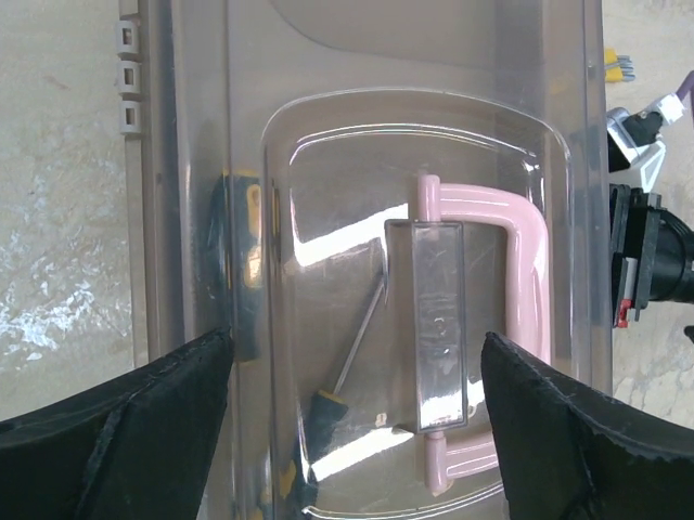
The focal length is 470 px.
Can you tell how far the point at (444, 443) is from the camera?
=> Around 17.7 centimeters.
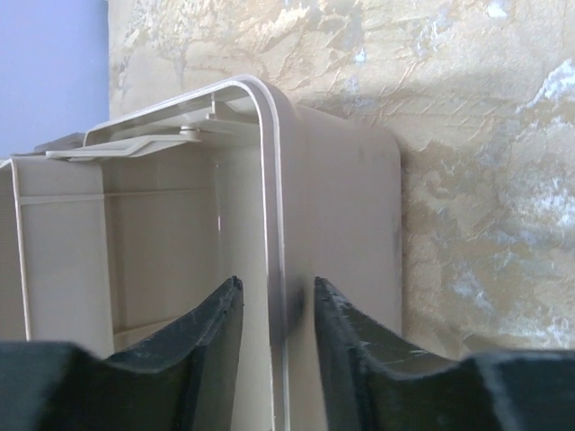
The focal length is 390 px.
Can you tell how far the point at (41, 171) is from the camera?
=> Around 20.1 centimeters.
